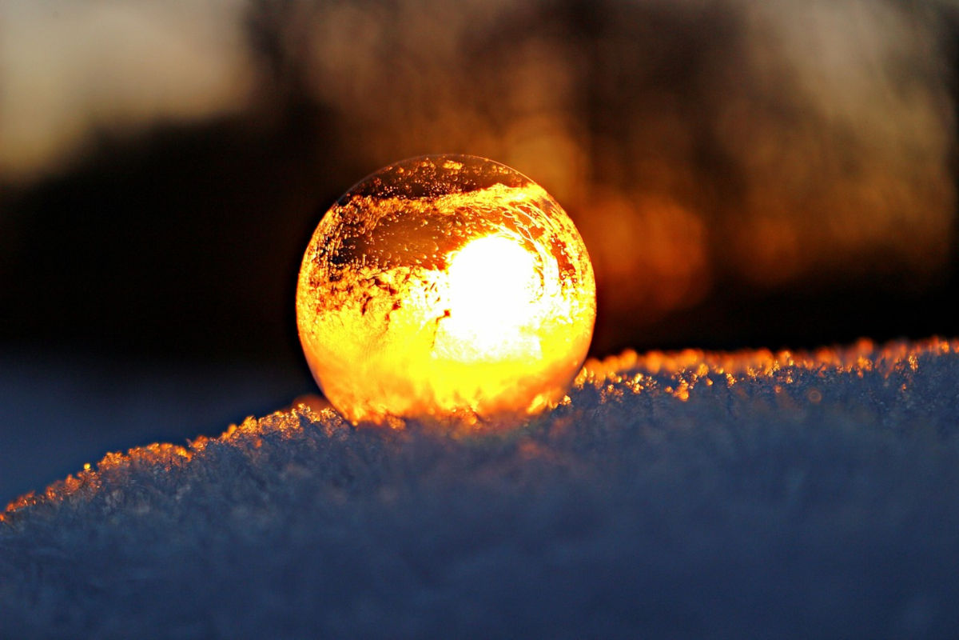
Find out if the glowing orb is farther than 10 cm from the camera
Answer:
Yes
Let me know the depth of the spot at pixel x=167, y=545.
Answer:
18.4 cm
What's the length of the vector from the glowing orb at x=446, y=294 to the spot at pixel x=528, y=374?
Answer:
1.8 cm
